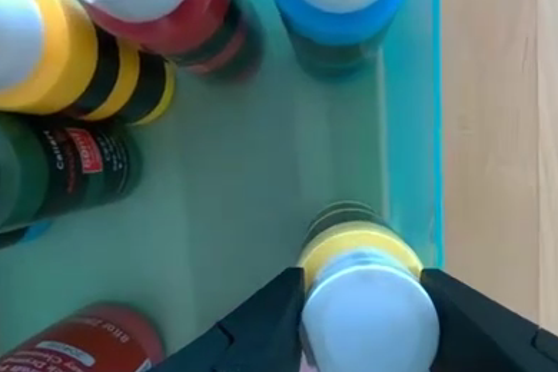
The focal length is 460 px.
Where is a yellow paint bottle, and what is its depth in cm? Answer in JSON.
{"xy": [356, 282], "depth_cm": 8.5}
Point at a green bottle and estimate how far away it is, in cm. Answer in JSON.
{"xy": [43, 166], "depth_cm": 11.6}
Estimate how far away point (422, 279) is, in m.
0.10
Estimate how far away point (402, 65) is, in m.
0.17
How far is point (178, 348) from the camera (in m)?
0.19
